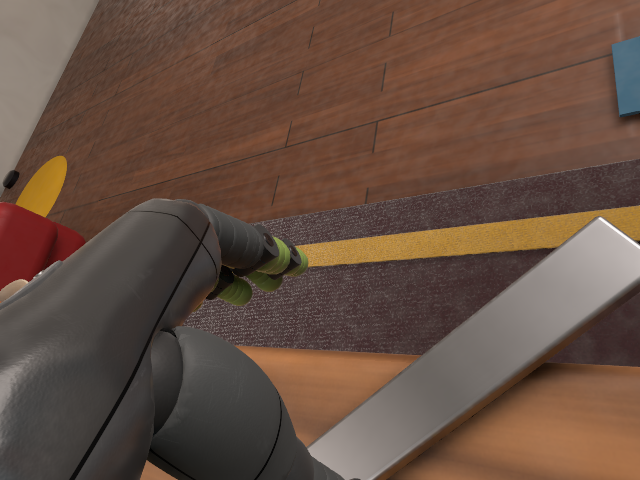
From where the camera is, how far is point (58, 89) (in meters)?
4.096

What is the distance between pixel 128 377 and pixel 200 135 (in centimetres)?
225.5

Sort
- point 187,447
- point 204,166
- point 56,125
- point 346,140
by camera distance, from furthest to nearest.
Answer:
1. point 56,125
2. point 204,166
3. point 346,140
4. point 187,447

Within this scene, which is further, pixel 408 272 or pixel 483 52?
pixel 483 52

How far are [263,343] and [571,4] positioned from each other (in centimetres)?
132.5

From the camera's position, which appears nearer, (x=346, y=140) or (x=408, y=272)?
(x=408, y=272)

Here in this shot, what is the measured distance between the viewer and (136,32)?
3465 mm

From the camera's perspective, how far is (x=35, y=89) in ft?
13.267

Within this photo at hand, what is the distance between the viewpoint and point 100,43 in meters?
3.924

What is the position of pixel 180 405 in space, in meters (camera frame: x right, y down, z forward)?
(-0.028, 0.033, 0.090)

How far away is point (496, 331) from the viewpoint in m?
0.243

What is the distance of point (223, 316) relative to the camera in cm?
153.9

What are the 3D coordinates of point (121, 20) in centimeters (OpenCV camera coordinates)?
(-169.3, -187.2, 384.3)

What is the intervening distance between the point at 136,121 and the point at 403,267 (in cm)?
217.9

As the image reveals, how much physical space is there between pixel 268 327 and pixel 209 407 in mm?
1336

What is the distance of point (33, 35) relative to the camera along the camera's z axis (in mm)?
4075

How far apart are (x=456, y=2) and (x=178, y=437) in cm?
175.8

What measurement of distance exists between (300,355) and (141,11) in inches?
159.83

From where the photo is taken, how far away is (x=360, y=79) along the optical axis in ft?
5.484

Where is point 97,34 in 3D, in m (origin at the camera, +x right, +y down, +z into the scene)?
(-2.028, -1.873, 4.107)

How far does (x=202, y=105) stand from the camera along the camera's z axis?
2.321 meters

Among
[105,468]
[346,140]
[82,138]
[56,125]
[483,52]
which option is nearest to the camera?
[105,468]

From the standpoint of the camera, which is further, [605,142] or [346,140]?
[346,140]
